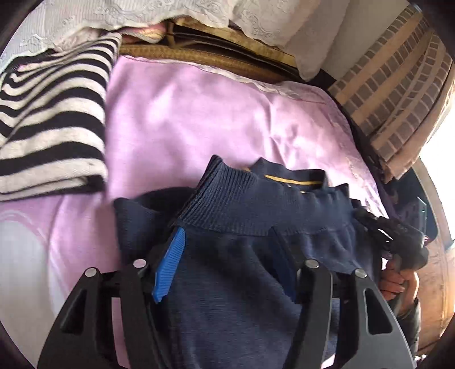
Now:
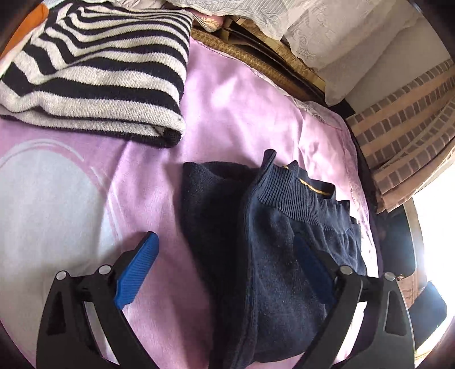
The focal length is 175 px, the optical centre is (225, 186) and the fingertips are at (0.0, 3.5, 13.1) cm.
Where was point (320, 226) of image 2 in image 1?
[304, 233]
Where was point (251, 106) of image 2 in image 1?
[198, 109]
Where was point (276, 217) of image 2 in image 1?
[228, 243]
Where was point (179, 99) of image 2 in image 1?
[100, 136]
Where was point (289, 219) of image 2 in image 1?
[250, 239]
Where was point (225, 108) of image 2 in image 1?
[165, 121]
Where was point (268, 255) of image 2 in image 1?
[216, 295]
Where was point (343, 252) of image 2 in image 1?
[343, 254]
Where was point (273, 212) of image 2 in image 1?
[221, 238]
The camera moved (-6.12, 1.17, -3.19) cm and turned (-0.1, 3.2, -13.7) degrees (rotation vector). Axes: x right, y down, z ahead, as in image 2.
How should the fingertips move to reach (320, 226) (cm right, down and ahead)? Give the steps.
Same point in image 1: (304, 233)
Lens distortion: too large to triangulate
Estimated depth ≈ 19.0 cm
Right of the camera ≈ 11.8 cm
Down from the camera ≈ 5.0 cm
From the fingertips = (right, down, depth) - fingertips = (11.8, 5.0, 19.0) - (0.0, 3.5, 13.1) = (11.8, 1.5, 5.9) cm
Would closing now pinch that exact spot? no
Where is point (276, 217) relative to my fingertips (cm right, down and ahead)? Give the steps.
Same point in image 1: (228, 243)
Lens distortion: small
With the camera's turn undone = (228, 243) rotated by (0.1, -3.2, 13.7) degrees = (205, 241)
Shift in x = 205 - 276 = -71 px
Pixels from centre = 205 - 225 = -20 px
Depth = (focal length * move right - pixels from centre * move ahead) / shift = (175 * (-6.12) - (-20) * (-3.19)) / (-71) = (-1071 - 63.8) / (-71) = -1134.8 / (-71) = 16.0 cm
Right of the camera ≈ 4.8 cm
Down from the camera ≈ 2.9 cm
From the fingertips = (right, down, depth) - fingertips = (4.8, 2.9, 16.0) - (0.0, 3.5, 13.1) = (4.8, -0.6, 2.9) cm
Would closing now pinch that exact spot? no
